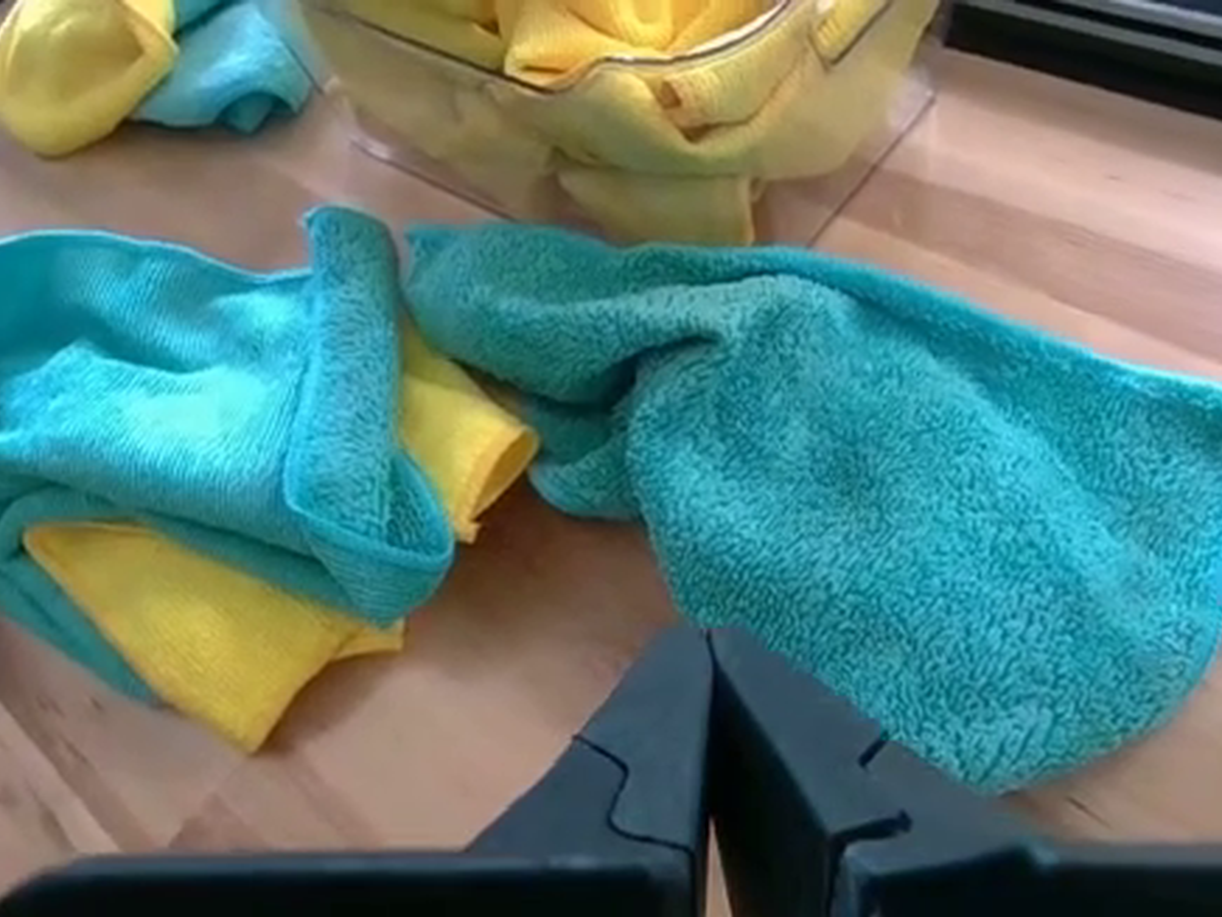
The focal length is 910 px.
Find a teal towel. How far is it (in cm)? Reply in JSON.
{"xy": [937, 494], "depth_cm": 24.0}
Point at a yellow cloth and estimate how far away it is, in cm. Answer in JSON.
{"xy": [222, 640], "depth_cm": 26.8}
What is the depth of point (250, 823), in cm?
26.5
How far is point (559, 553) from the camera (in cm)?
28.6
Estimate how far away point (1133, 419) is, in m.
0.262
